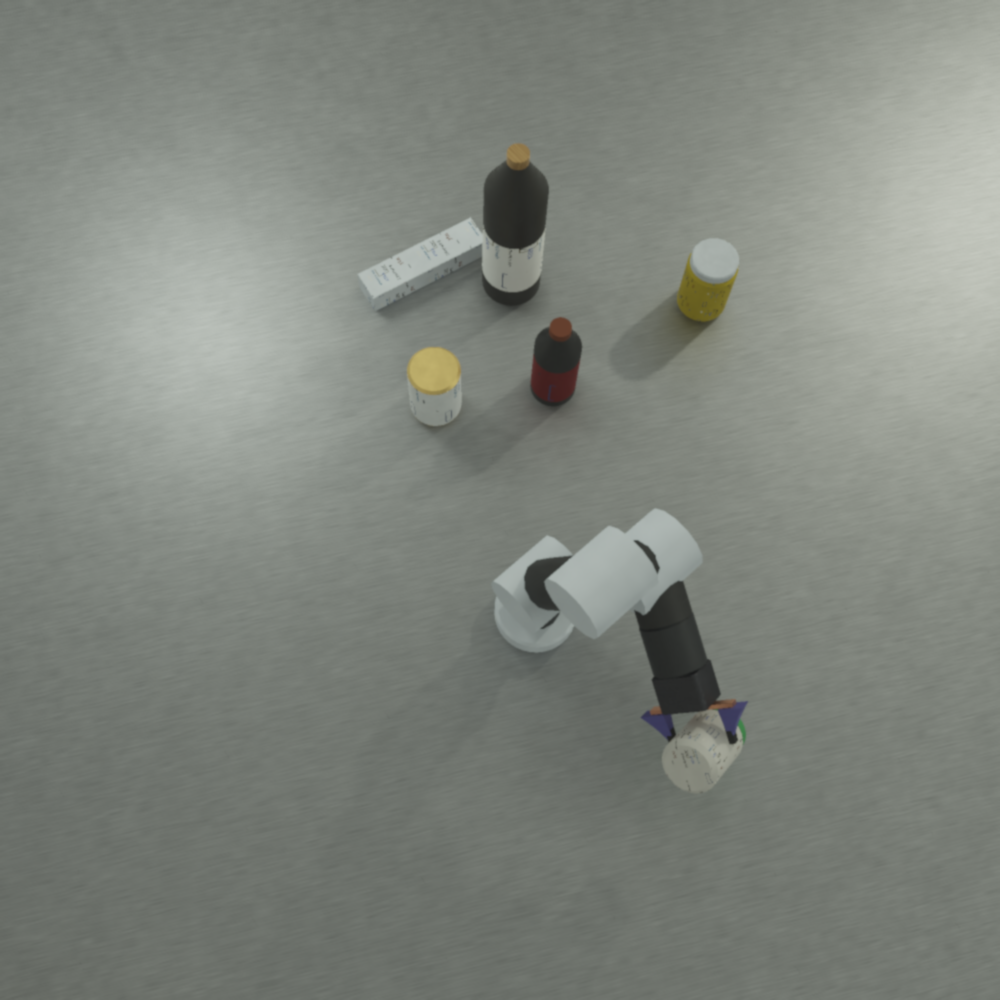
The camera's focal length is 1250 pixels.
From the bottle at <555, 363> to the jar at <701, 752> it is 0.57m.
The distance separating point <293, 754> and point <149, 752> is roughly 0.19m.
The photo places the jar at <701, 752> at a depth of 1.41m.
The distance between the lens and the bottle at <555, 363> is 1.70m.
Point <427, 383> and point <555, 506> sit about 0.25m from each other.
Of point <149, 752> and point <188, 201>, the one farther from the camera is point <188, 201>.
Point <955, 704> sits 1.67m from the camera.
